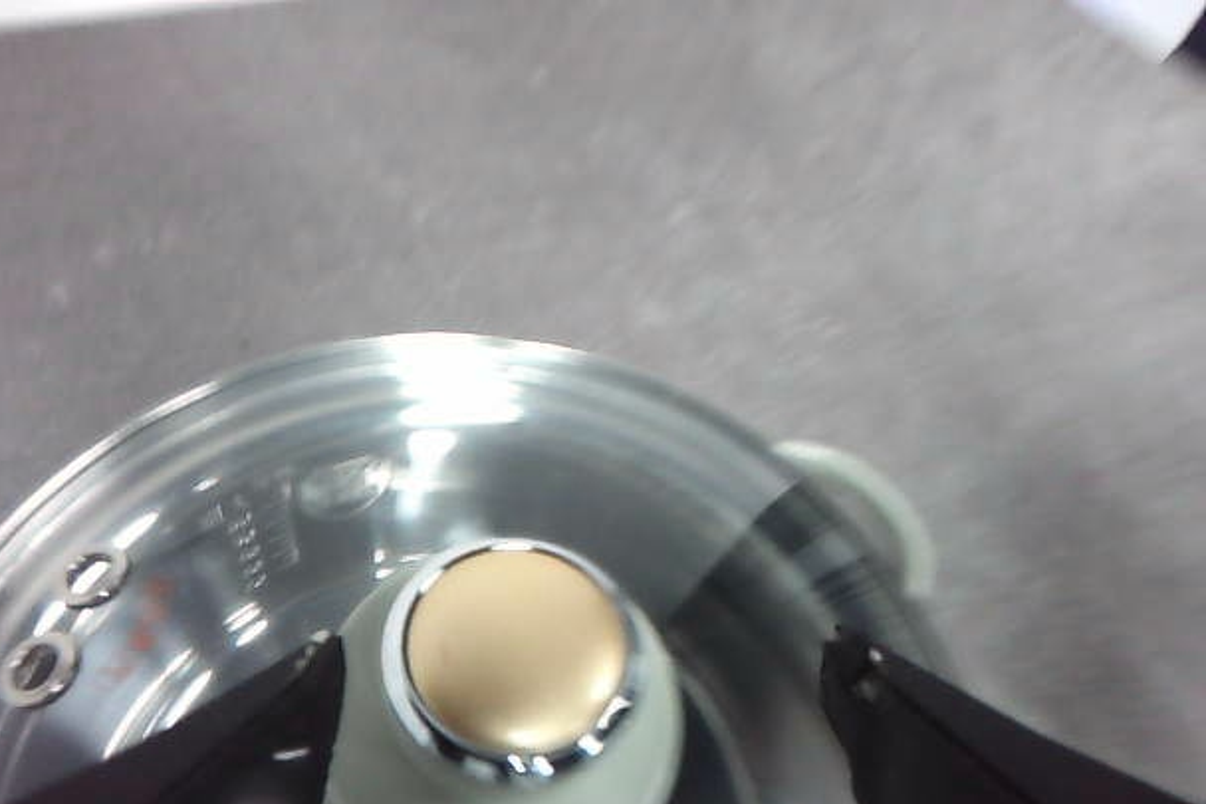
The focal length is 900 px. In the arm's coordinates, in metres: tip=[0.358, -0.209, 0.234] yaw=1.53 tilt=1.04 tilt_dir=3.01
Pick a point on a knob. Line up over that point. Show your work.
Knob: pixel (514, 695)
Where the gripper would land: (560, 734)
Error right in the image ~ -0.008 m
Error up in the image ~ 0.007 m
Image right, in the arm's axes = (cos(yaw), sin(yaw)) = (cos(1.53), sin(1.53)) = (0.041, 0.999)
Image up, in the arm's axes = (-sin(yaw), cos(yaw)) = (-0.999, 0.041)
Move = error right * image right + error up * image up = -0.008 * (0.041, 0.999) + 0.007 * (-0.999, 0.041) = (-0.007, -0.008) m
New position = tip + move = (0.358, -0.209) + (-0.007, -0.008) = (0.351, -0.217) m
Distance to move = sqrt((-0.007)**2 + (-0.008)**2) = 0.011 m
Lined up before the move (within 0.02 m)? 0.011 < 0.02, so yes
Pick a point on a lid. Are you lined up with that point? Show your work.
Lid: pixel (235, 517)
Where the gripper would land: (560, 734)
Error right in the image ~ -0.081 m
Error up in the image ~ 0.083 m
Image right, in the arm's axes = (cos(yaw), sin(yaw)) = (cos(1.53), sin(1.53)) = (0.041, 0.999)
Image up, in the arm's axes = (-sin(yaw), cos(yaw)) = (-0.999, 0.041)
Move = error right * image right + error up * image up = -0.081 * (0.041, 0.999) + 0.083 * (-0.999, 0.041) = (-0.086, -0.078) m
New position = tip + move = (0.358, -0.209) + (-0.086, -0.078) = (0.272, -0.287) m
Distance to move = sqrt((-0.086)**2 + (-0.078)**2) = 0.116 m
Lined up (within 0.02 m)? 0.116 >= 0.02, so no
